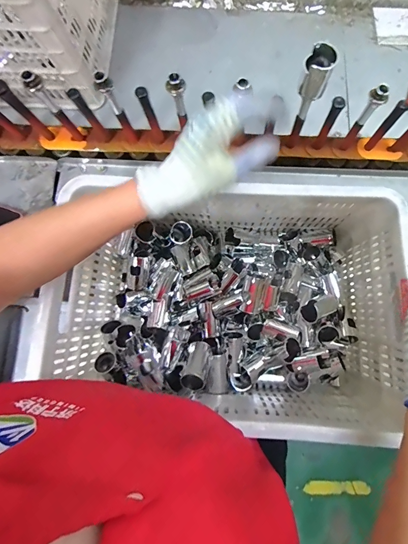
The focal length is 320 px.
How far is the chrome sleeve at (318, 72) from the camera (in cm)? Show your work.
Edges: (328, 44), (304, 100)
Real size: about 8.3 cm
Size in the image = sqrt((328 - 304)^2 + (100 - 44)^2) = 61 px
Distance from the camera = focal length * real size / size in the image = 320 * 8.3 / 61 = 43.5 cm
